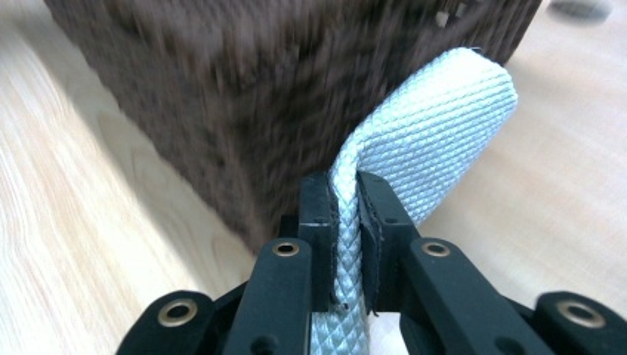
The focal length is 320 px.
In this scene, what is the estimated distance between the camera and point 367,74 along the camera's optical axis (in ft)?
0.366

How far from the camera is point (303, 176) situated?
102 millimetres

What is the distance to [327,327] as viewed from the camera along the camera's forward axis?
82 mm

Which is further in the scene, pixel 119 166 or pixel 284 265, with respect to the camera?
pixel 119 166

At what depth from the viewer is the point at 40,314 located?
159mm

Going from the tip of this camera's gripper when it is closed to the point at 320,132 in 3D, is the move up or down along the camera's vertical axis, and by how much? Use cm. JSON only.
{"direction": "up", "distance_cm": 2.4}

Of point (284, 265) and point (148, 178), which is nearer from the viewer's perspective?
point (284, 265)

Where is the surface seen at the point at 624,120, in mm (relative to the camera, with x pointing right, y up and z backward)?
(211, 39, -215)

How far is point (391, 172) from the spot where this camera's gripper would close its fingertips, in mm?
25

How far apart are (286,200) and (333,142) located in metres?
0.028

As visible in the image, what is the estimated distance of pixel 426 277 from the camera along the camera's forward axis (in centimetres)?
6.2

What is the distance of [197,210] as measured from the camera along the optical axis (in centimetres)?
19.0

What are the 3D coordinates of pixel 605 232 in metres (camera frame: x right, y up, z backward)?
(0.156, -0.029, -0.169)

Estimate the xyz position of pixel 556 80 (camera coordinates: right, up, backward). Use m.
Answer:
(0.188, 0.075, -0.244)

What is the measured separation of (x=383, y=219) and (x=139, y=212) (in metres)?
0.168

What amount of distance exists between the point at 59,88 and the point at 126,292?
20.9 centimetres

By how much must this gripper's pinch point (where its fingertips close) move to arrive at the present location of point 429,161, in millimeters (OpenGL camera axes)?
(38, 15, -16)

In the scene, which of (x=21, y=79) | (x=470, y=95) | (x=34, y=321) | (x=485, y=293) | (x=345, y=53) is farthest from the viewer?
(x=21, y=79)

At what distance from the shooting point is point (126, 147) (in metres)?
0.224

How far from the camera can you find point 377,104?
11.5 cm

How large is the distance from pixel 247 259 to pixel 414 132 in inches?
4.27

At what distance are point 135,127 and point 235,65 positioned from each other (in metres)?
0.198

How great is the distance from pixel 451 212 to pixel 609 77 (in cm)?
18.6

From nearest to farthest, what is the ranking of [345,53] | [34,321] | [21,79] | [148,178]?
[345,53] < [34,321] < [148,178] < [21,79]

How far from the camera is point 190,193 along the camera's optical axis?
0.198 m

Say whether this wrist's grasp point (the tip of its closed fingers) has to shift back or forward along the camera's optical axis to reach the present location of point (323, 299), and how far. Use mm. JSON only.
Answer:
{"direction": "back", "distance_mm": 34}

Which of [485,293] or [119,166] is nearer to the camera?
[485,293]
